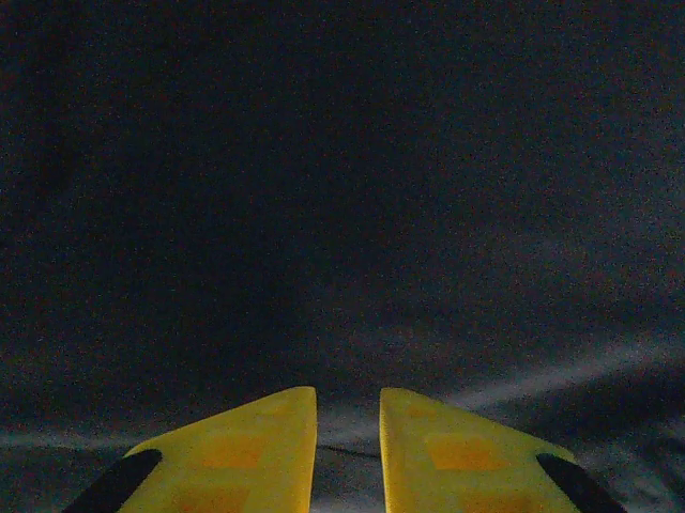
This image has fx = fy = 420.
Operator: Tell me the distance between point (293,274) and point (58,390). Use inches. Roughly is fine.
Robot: 3 in
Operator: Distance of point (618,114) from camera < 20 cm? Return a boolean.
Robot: true
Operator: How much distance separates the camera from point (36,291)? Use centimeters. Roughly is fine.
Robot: 11 cm
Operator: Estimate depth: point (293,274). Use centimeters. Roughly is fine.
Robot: 11 cm
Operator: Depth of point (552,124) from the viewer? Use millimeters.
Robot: 106 mm
